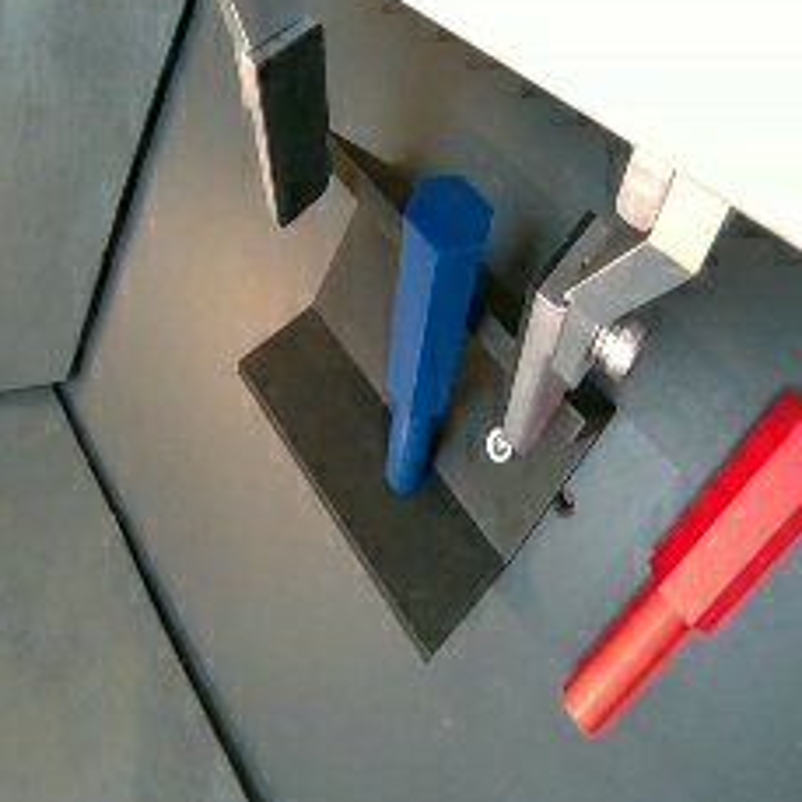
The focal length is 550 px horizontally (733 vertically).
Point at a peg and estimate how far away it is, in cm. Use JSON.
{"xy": [432, 330], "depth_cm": 14.6}
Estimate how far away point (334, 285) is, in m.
0.24
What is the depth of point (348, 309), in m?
0.24
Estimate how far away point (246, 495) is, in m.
0.29
